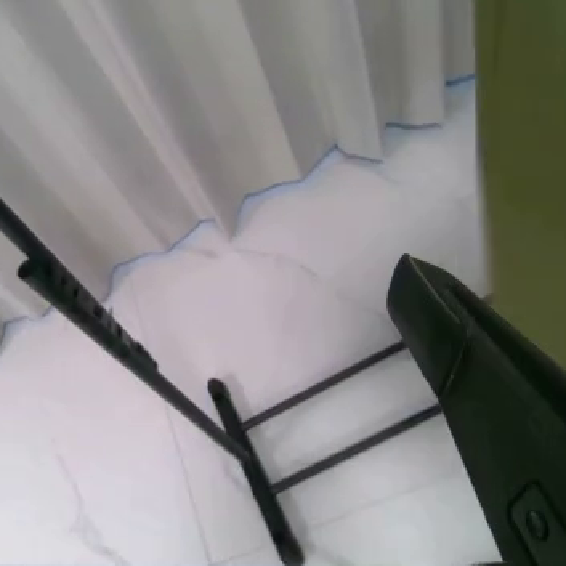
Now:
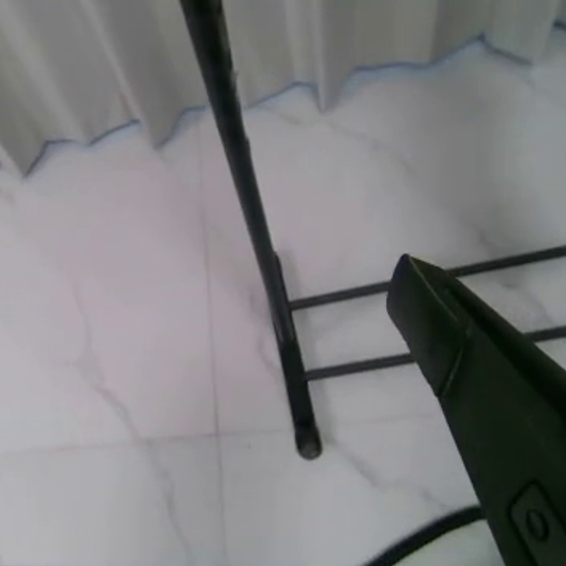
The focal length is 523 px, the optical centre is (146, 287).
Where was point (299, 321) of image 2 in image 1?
[254, 438]
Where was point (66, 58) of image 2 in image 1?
[1, 257]
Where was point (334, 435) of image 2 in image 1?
[311, 540]
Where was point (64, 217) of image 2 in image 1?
[34, 388]
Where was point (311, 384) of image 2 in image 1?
[279, 496]
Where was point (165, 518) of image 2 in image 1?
out of view
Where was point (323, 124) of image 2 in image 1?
[231, 251]
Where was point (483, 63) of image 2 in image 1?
[345, 168]
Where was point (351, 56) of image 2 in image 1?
[237, 191]
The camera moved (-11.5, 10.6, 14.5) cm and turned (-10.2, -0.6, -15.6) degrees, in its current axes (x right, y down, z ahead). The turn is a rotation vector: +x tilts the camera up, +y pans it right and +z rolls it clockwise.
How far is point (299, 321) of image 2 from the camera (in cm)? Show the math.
Same point in image 1: (254, 438)
Lens distortion: small
Without the rotation = (254, 438) rotated by (10.2, 0.6, 15.6) degrees = (225, 365)
Parallax in x = 225 - 299 = -74 px
Pixels from centre = 225 - 146 = 79 px
Depth = (focal length * move right - pixels from centre * move ahead) / parallax = (523 * (-11.5) - 79 * 14.5) / (-74) = (-6014.5 - 1145.5) / (-74) = -7160 / (-74) = 96.8 cm
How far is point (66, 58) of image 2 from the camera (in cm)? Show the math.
Same point in image 1: (1, 257)
Lens distortion: small
Without the rotation = (1, 257) rotated by (10.2, 0.6, 15.6) degrees = (29, 124)
Parallax in y = 124 - 58 = 66 px
Pixels from centre = 124 - 287 = -163 px
Depth = (focal length * move down - pixels from centre * move ahead) / parallax = (523 * 10.6 - (-163) * 14.5) / 66 = (5543.8 - (-2363.5)) / 66 = 7907.3 / 66 = 119.8 cm
